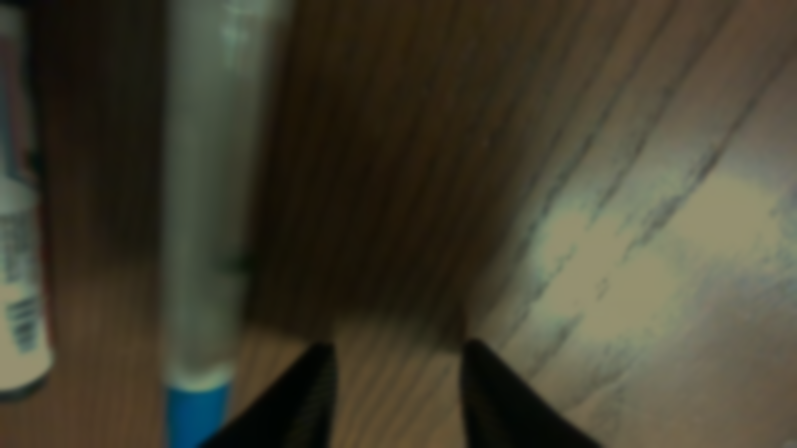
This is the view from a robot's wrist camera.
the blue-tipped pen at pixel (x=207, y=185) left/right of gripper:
Left.
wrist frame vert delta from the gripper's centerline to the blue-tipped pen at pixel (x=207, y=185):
0.041 metres up.
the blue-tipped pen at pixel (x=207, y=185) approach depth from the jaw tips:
0.015 metres.
